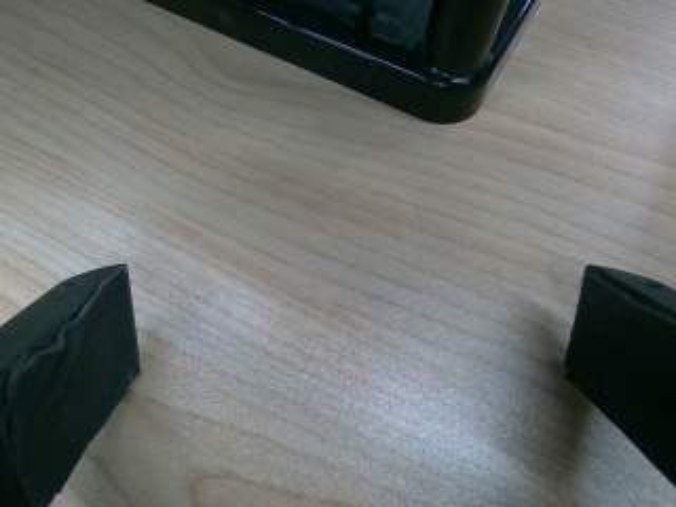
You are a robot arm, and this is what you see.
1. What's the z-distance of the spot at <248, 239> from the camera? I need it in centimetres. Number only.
10.6
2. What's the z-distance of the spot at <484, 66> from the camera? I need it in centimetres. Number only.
12.1
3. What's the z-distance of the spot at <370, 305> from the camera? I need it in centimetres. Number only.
10.0
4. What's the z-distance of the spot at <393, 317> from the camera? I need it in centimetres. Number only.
9.9
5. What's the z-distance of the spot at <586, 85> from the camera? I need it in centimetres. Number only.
13.5
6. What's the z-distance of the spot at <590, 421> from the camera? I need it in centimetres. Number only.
9.2
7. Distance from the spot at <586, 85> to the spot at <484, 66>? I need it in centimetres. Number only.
3.6
